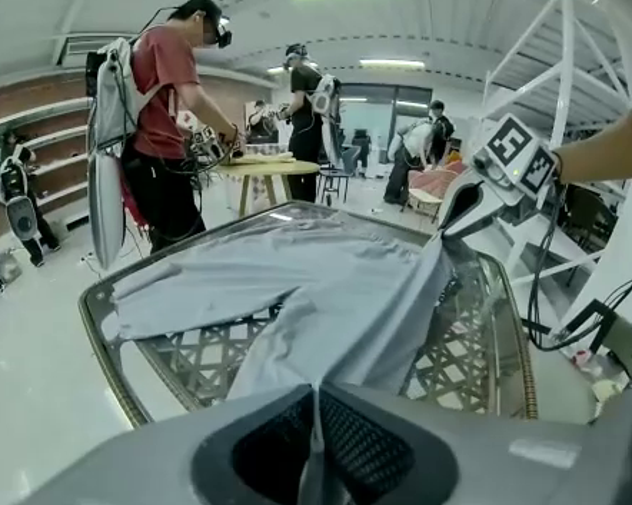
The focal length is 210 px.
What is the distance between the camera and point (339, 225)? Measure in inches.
Approximately 20 in.
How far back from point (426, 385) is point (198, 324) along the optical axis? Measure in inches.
Approximately 2 in.
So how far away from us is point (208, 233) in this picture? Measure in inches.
Approximately 18 in.
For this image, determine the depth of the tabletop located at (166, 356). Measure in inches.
Approximately 7 in.
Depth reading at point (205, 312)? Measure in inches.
Approximately 9 in.
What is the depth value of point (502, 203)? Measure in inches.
Approximately 9 in.
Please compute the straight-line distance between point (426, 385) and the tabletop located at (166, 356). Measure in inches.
Approximately 10 in.
